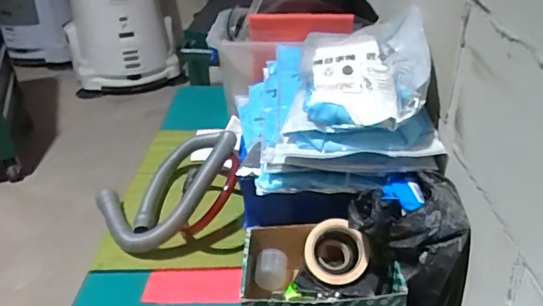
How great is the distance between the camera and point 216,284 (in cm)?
82.4

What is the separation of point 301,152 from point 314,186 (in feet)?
0.244

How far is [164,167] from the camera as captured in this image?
109.2 cm

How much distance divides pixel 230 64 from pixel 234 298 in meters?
0.706

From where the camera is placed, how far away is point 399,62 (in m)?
0.763

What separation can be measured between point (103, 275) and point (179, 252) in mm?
133

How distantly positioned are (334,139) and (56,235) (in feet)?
6.608

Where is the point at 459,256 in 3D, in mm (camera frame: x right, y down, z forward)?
(266, 147, 653)

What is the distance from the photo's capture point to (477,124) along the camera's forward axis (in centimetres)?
68.3

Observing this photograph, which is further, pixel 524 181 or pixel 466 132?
pixel 466 132

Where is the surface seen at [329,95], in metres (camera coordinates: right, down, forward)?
(0.095, -0.094, 0.778)

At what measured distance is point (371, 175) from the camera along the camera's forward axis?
0.802 metres

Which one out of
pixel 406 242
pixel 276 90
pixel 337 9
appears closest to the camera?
pixel 406 242

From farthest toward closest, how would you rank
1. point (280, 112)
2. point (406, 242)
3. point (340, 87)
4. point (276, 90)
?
point (276, 90) → point (280, 112) → point (340, 87) → point (406, 242)

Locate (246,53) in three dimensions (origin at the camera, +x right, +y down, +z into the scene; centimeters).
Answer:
(-6.5, -26.3, 127.6)

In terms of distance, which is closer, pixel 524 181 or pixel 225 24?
pixel 524 181

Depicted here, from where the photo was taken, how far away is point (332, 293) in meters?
0.760

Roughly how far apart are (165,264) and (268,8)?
2.514 ft

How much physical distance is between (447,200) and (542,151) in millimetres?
183

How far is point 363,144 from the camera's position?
77.9cm

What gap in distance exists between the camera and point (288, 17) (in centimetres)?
124.9

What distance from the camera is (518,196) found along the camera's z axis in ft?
1.953
